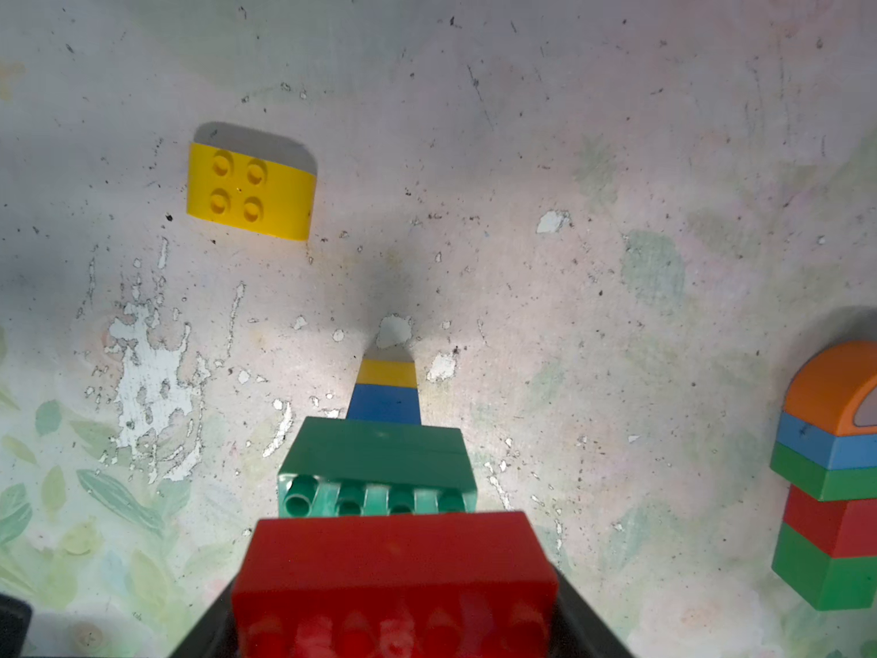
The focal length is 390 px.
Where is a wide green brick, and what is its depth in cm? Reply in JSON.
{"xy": [356, 466], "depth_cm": 11.8}
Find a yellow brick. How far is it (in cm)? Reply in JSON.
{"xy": [249, 193], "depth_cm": 19.1}
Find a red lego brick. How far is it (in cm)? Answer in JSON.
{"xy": [844, 534], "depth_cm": 22.4}
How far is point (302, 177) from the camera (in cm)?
19.3
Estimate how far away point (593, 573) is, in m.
0.273
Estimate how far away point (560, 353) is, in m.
0.231
